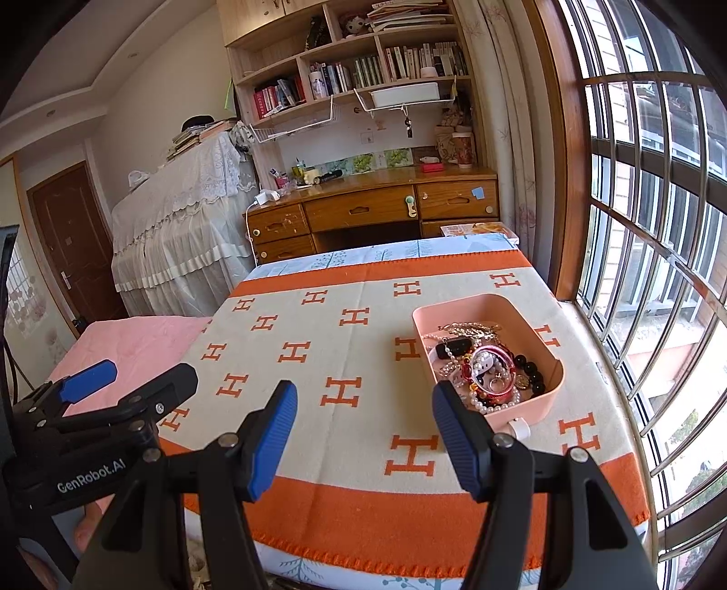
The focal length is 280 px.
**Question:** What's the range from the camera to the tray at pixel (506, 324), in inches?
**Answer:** 12.9 in

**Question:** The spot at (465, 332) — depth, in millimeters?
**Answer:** 311 mm

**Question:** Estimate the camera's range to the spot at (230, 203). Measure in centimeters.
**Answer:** 127.8 cm

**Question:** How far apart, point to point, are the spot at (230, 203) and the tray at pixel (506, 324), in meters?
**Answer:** 1.437 m

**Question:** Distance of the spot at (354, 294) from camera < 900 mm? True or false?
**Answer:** true

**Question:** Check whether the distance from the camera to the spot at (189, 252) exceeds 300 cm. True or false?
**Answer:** false

